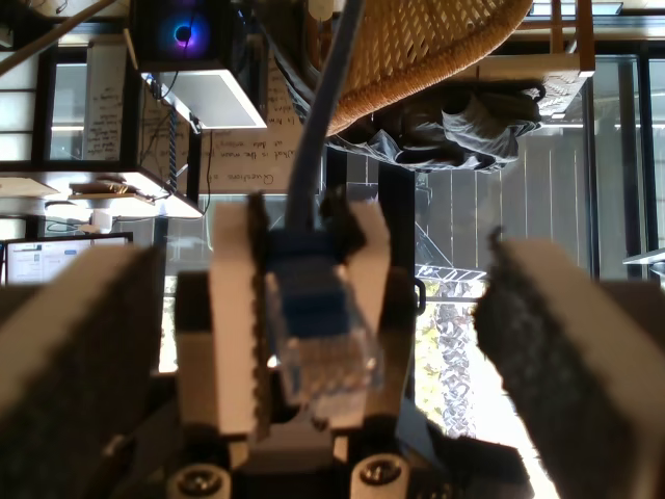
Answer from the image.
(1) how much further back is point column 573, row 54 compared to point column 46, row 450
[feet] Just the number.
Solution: 6.1
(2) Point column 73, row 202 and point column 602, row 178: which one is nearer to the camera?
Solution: point column 73, row 202
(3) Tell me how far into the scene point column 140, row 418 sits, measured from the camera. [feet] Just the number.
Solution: 0.4
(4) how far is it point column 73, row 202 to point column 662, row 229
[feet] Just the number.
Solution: 7.5
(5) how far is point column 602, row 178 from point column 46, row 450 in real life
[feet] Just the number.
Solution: 9.9
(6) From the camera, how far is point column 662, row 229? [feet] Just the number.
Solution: 8.7
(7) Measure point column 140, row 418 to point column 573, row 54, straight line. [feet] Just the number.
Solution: 6.8
